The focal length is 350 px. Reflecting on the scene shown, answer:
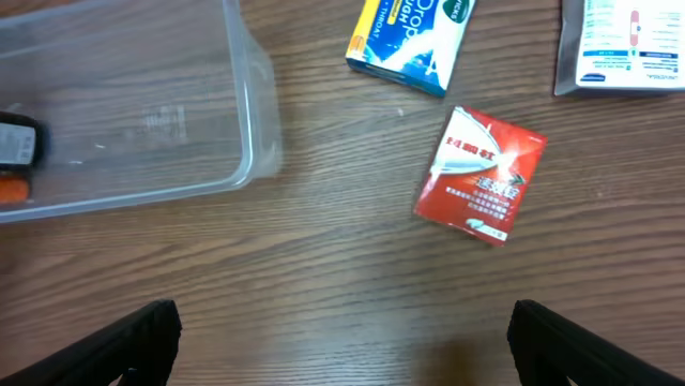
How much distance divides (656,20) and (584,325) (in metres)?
0.226

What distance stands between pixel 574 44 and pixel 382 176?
0.551 ft

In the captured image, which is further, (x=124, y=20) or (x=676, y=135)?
(x=124, y=20)

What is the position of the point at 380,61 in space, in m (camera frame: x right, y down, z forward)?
(0.031, -0.099, 0.264)

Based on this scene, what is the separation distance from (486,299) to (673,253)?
5.62 inches

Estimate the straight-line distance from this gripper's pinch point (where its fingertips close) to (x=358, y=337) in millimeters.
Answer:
230

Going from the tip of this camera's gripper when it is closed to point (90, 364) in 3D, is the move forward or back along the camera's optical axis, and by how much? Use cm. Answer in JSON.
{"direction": "back", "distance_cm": 3.1}

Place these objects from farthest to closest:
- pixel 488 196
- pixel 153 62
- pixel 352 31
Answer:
pixel 153 62 > pixel 352 31 > pixel 488 196

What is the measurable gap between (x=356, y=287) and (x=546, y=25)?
10.41 inches

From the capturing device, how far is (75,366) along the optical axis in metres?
0.061

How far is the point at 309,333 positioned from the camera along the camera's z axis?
312 mm

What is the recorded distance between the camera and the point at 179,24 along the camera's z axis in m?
0.321

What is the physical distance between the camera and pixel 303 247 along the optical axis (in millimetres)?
310

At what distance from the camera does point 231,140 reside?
317 mm

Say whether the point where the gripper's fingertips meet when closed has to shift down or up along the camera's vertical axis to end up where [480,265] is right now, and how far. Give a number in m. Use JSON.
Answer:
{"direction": "down", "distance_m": 0.026}

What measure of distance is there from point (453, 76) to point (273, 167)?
0.170m

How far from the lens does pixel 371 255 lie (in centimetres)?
30.1

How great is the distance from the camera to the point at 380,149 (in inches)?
11.67

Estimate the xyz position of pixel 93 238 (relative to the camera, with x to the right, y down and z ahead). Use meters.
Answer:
(-0.245, 0.047, 0.343)

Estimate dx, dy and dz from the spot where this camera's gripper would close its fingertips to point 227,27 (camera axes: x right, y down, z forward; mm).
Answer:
(-67, -134, 114)

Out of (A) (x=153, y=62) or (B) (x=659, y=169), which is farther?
(A) (x=153, y=62)

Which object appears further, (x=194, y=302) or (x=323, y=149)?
(x=194, y=302)

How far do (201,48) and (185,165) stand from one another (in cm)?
10.9

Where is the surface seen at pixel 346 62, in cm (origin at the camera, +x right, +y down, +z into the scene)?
(0.6, -11.1, 29.9)

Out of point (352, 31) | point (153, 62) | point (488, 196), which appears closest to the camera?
point (488, 196)

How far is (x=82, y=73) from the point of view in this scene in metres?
0.337

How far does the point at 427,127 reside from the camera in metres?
0.290
